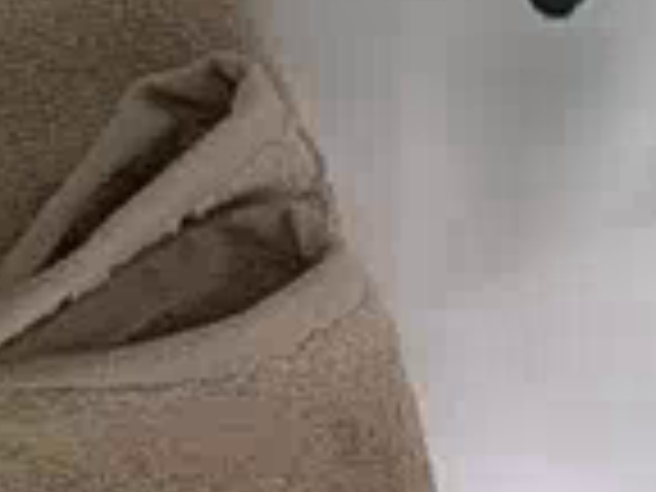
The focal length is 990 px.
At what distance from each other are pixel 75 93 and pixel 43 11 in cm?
1.9

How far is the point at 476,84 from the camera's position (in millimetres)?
309

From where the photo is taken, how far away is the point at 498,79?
1.024ft

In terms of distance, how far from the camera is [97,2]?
0.774ft

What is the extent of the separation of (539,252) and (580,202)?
23 mm

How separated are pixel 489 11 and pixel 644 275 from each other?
111 millimetres

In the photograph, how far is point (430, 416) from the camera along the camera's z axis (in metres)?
0.314

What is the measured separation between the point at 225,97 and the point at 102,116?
0.102 ft

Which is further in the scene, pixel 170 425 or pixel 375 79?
pixel 375 79

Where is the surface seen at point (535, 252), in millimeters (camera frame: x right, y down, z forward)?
(67, 3, 327)

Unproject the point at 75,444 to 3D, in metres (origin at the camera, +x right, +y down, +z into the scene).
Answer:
(-0.056, 0.044, 0.215)

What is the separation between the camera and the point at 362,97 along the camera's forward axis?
0.290 m

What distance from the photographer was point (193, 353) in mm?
216

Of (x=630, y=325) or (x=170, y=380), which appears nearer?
(x=170, y=380)

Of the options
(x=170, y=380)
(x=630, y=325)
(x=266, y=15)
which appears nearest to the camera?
(x=170, y=380)

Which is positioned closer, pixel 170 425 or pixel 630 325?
pixel 170 425

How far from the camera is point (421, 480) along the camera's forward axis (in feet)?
0.844

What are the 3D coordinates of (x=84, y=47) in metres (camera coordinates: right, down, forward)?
(-0.057, -0.046, 0.236)

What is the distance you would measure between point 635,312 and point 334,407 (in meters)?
0.153

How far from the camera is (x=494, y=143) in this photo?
0.314 meters

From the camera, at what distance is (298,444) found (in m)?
0.239

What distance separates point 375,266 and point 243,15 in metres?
0.083

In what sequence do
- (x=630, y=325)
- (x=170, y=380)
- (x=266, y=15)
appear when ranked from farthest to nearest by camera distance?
(x=630, y=325) → (x=266, y=15) → (x=170, y=380)
